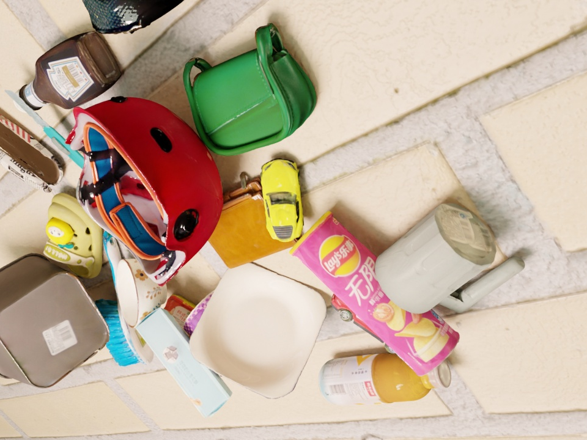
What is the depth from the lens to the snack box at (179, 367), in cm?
85.6
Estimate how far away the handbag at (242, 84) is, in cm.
61.6
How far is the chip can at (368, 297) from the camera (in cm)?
66.9
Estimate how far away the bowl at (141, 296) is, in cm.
92.8
